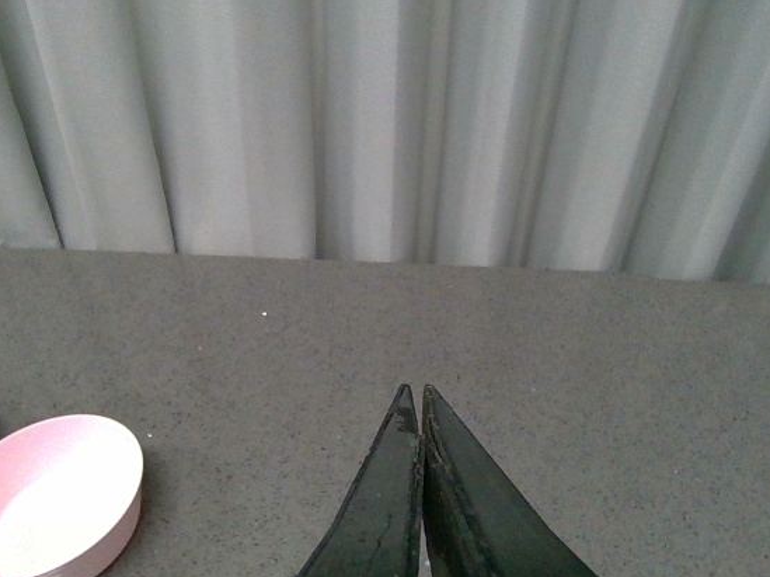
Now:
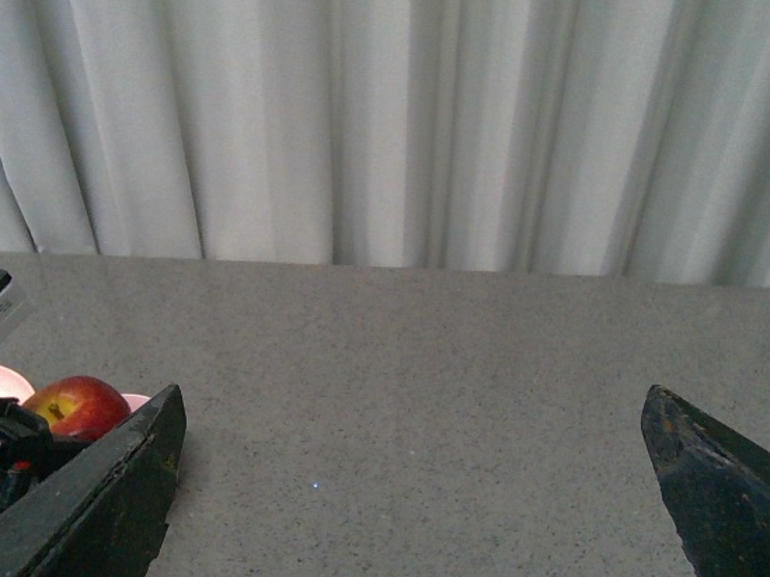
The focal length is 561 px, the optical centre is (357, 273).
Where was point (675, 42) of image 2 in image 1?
[686, 21]
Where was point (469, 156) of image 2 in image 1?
[461, 144]
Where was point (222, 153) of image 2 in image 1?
[194, 140]
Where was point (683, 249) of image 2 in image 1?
[686, 243]
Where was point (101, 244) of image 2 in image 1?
[65, 237]
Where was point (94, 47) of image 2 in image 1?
[48, 21]
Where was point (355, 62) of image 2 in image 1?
[339, 40]
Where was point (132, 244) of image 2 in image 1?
[98, 238]
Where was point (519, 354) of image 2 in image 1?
[516, 359]
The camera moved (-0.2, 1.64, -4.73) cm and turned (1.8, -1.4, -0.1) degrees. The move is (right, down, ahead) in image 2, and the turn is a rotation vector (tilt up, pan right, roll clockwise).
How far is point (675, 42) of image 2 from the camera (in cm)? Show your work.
In image 1: (686, 21)
Lens distortion: small
Without the rotation = (686, 21) rotated by (-1.8, 1.4, 0.1) degrees = (700, 39)
Shift in x = 700 − 675 = 25 px
Pixels from centre = 700 − 357 = 343 px
Depth = (focal length × move right − pixels from centre × move ahead) ÷ shift = (561 × (-0.2) − 343 × (-4.73)) ÷ 25 = (-112.2 − (-1622.39)) ÷ 25 = 1510.19 ÷ 25 = 60.4 cm
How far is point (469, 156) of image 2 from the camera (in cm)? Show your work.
In image 1: (461, 144)
Lens distortion: small
Without the rotation = (461, 144) rotated by (-1.8, 1.4, 0.1) degrees = (475, 162)
Shift in x = 475 − 469 = 6 px, too small to triangulate
Estimated depth ≈ 68.5 cm
